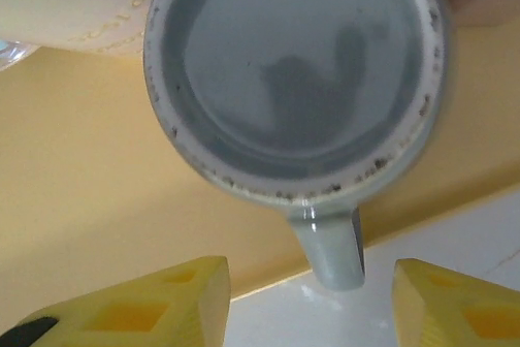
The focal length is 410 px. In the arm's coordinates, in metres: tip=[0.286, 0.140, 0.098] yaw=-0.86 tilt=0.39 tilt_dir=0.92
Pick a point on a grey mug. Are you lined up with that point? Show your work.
Grey mug: at (298, 48)
Spot straight below the gripper: (313, 263)
Offset right in the picture ≈ -0.001 m
Offset up in the picture ≈ 0.050 m
Picture right, in the arm's axes = (cos(yaw), sin(yaw)) = (cos(-0.86), sin(-0.86)) = (0.652, -0.758)
Picture up, in the arm's axes = (-sin(yaw), cos(yaw)) = (0.758, 0.652)
Move = offset right · picture right + offset up · picture up = -0.001 · (0.652, -0.758) + 0.050 · (0.758, 0.652) = (0.037, 0.033) m
New position = tip + move = (0.286, 0.140) + (0.037, 0.033) = (0.323, 0.173) m
Distance to move = √(0.037² + 0.033²) = 0.050 m
Lined up (within 0.02 m)? 0.050 ≥ 0.02, so no
